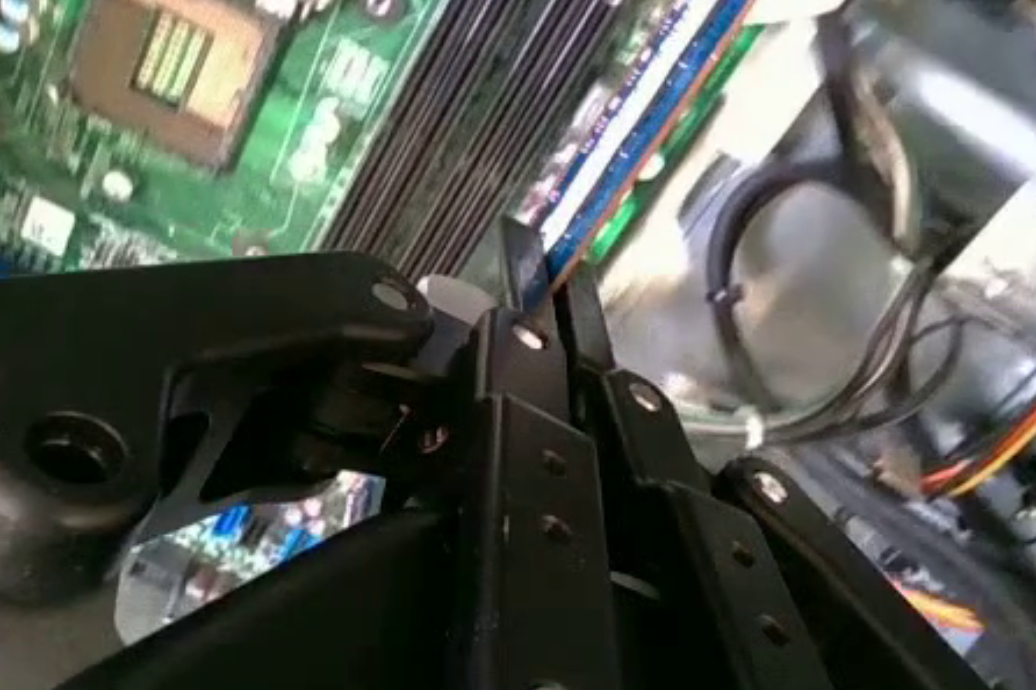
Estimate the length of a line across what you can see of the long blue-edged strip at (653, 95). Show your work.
True size ≈ 1.0 cm
Edges: (628, 79), (681, 113)
Size in pixels = sqrt((681 - 628)^2 + (113 - 79)^2) = 63 px
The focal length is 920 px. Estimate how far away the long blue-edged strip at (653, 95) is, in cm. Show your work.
Depth = focal length * true size / size in pixels = 920 * 1.0 / 63 = 14.6 cm
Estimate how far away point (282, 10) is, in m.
0.212
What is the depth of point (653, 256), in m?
0.255
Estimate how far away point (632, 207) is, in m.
0.240
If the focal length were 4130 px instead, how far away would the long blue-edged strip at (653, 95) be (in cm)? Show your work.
Depth = focal length * true size / size in pixels = 4130 * 1.0 / 63 = 65.6 cm
